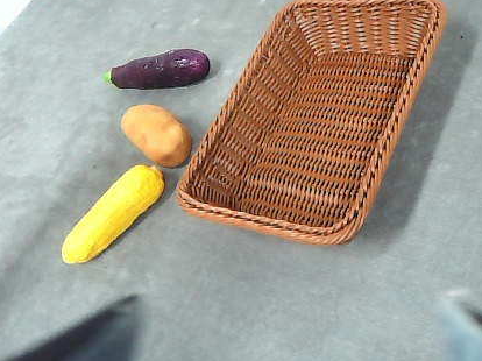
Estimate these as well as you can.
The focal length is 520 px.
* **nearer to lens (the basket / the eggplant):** basket
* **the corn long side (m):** 0.14
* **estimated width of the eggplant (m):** 0.04
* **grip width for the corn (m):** 0.04
